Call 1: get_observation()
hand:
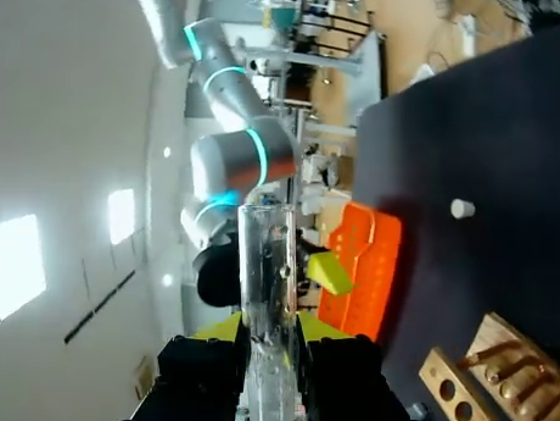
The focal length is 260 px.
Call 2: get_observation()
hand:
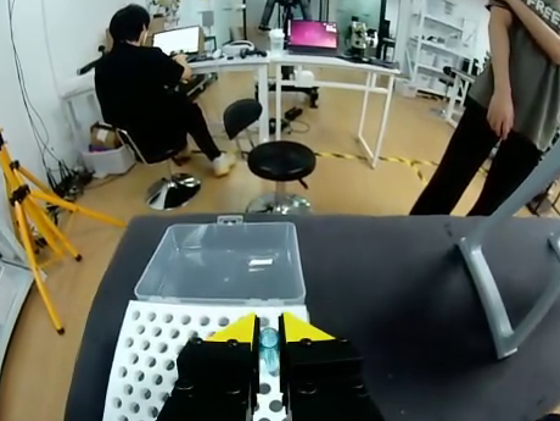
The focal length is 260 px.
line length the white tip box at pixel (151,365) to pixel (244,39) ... 574 cm
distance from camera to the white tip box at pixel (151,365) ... 13 cm
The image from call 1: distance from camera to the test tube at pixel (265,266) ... 10 cm
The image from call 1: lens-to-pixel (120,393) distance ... 221 cm
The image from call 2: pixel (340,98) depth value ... 302 cm
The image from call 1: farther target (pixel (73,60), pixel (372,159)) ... pixel (73,60)
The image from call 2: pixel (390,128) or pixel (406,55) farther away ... pixel (406,55)
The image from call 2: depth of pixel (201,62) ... 126 cm
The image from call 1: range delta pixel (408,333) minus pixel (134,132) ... -261 cm
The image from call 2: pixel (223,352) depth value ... 8 cm
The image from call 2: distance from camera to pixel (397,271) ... 26 cm
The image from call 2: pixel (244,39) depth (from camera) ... 451 cm
